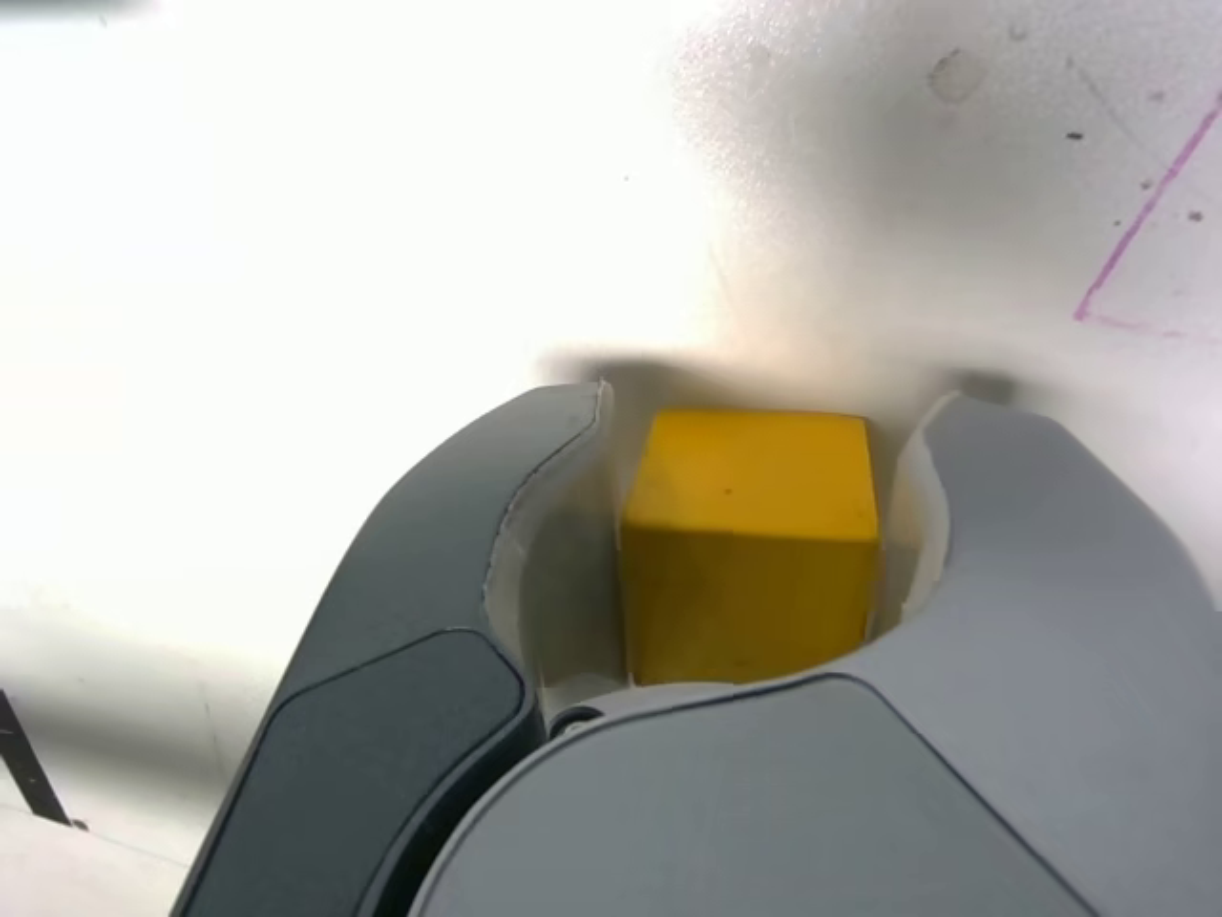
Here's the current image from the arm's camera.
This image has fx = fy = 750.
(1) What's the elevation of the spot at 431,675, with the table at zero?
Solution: Around 9 cm.
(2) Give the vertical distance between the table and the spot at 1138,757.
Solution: Around 9 cm.
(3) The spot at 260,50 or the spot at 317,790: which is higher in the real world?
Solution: The spot at 317,790.
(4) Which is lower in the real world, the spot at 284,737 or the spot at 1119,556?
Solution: The spot at 1119,556.
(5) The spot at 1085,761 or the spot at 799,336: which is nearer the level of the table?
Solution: The spot at 799,336.
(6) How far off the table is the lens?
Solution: Around 13 cm.
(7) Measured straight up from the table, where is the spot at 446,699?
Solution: Around 9 cm.
